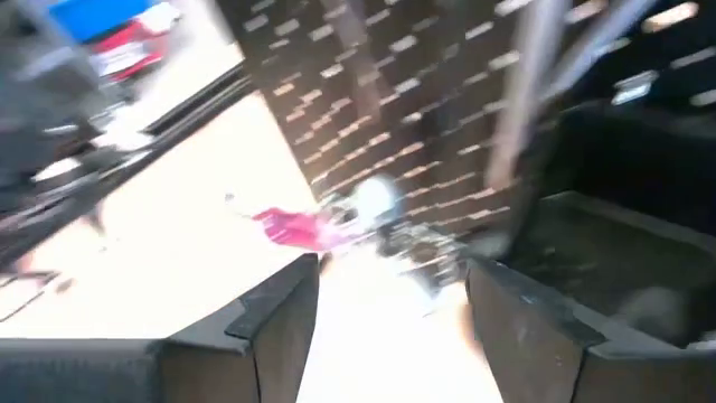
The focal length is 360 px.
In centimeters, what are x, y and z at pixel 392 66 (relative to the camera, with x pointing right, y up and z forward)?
(1.8, 7.5, 19.7)

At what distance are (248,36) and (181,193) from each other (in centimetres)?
39.7

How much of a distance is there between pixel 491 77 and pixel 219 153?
518 millimetres

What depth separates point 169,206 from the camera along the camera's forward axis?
55.2 centimetres

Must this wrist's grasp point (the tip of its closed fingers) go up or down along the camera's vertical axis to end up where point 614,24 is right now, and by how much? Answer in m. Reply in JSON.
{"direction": "up", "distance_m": 0.077}

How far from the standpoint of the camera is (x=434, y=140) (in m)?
0.23

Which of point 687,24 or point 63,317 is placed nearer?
point 687,24

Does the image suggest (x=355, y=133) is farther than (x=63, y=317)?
No

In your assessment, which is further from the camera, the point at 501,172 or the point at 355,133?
the point at 355,133

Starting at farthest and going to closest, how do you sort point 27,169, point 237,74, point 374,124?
point 237,74, point 27,169, point 374,124

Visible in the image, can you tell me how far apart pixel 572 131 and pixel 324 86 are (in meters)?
0.15

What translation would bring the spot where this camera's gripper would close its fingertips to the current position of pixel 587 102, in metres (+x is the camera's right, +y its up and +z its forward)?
(0.083, 0.060, 0.038)

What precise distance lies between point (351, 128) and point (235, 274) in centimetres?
29.2

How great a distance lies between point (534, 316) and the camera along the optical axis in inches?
2.77

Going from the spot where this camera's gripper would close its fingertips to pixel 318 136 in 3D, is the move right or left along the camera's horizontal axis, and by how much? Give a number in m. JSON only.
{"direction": "left", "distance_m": 0.044}

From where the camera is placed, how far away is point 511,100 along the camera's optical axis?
12.3 centimetres

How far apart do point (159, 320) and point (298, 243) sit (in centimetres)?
32.0

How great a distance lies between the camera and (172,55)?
244.6 centimetres

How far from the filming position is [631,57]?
5.24 inches

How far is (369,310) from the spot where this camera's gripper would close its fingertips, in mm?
311

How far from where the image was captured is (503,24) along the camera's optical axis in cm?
14.8

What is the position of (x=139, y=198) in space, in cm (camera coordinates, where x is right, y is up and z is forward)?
(-35.3, 0.8, 57.4)

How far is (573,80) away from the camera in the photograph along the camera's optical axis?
0.467 feet

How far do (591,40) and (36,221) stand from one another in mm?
721

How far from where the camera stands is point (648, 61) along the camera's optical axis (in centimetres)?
13.1

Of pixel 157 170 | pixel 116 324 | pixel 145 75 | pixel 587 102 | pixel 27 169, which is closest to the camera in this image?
pixel 587 102

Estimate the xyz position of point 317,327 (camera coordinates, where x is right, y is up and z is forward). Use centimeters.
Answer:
(-4.8, -13.8, 40.4)
